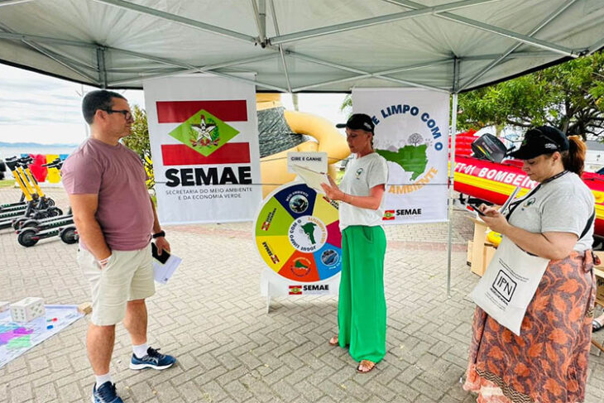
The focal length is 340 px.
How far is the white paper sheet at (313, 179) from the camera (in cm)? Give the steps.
Opposite edges: (292, 167), (329, 183)
Physical size ≈ 30.4 cm
Size in pixels = √((329 - 292)² + (183 - 167)²) = 40 px
Distance = focal length · physical size / size in pixels = 340 · 30.4 / 40 = 258.4 cm
